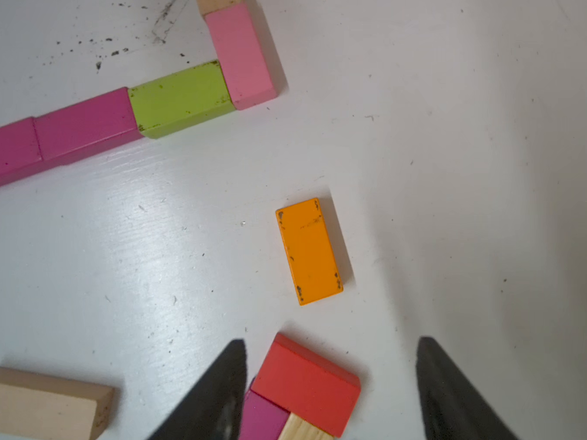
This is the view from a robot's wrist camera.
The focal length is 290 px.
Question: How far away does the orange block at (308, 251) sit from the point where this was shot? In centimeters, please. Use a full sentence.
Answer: The orange block at (308, 251) has a depth from the camera of 18.4 cm.

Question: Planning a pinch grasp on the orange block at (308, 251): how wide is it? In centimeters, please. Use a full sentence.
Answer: The real width of the orange block at (308, 251) is roughly 2.9 cm.

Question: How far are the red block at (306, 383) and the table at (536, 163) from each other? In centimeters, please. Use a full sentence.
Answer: The vector from the red block at (306, 383) to the table has a length of 21.3 cm.

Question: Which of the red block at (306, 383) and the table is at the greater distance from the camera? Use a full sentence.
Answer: Looking at the red block at (306, 383) and the table, the one further back is the table.

